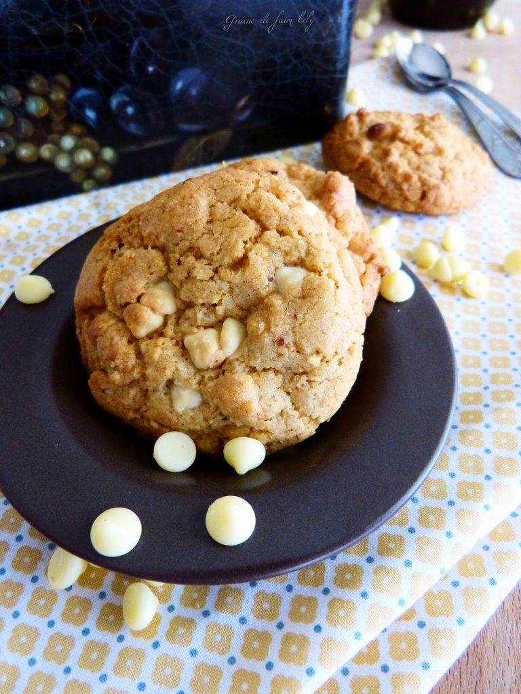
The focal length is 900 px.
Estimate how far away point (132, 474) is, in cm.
20.0
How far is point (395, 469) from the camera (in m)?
0.201
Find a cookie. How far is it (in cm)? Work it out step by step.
Position in the image: (221, 314)
Endpoints: (75, 305), (363, 320)
Size in the image = √((363 − 75)² + (320 − 305)²) = 288 px
Real size ≈ 6.6 cm
Distance = focal length × real size ÷ size in the image = 900 × 6.6 ÷ 288 = 20.6 cm
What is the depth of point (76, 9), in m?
0.261
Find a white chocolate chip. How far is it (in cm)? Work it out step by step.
Position in the image: (115, 531)
Endpoints: (94, 549), (136, 514)
Size in the image = √((136 − 94)² + (549 − 514)²) = 55 px
Real size ≈ 1.1 cm
Distance = focal length × real size ÷ size in the image = 900 × 1.1 ÷ 55 = 18.0 cm
